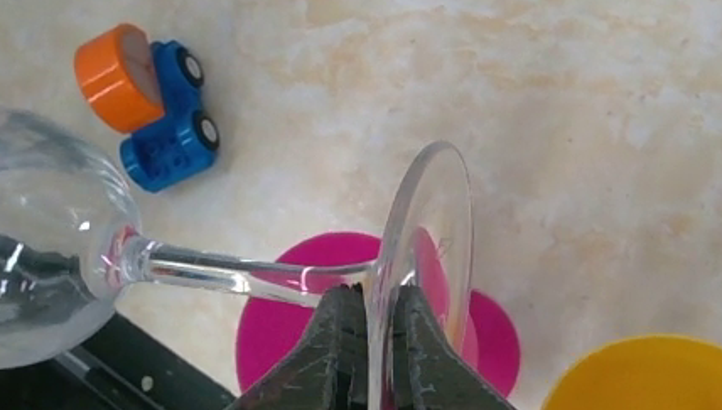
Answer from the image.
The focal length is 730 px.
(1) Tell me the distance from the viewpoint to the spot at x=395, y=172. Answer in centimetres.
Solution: 44.1
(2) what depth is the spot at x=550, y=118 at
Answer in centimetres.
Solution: 41.2
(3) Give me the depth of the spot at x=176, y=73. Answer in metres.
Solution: 0.480
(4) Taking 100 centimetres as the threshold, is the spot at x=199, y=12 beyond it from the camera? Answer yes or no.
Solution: no
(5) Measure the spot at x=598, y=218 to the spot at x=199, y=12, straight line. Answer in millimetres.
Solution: 308
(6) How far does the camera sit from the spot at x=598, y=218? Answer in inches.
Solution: 15.4
